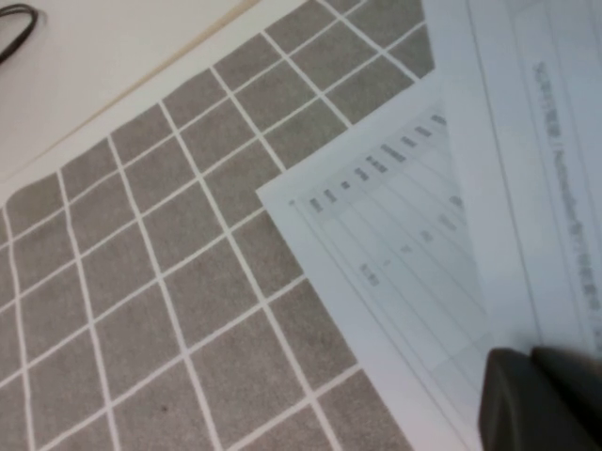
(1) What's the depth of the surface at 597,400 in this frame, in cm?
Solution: Roughly 9.2 cm from the viewpoint.
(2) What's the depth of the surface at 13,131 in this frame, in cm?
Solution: Roughly 41.4 cm from the viewpoint.
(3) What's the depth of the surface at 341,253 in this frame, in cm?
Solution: Roughly 21.8 cm from the viewpoint.
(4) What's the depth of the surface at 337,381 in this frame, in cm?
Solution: Roughly 20.2 cm from the viewpoint.
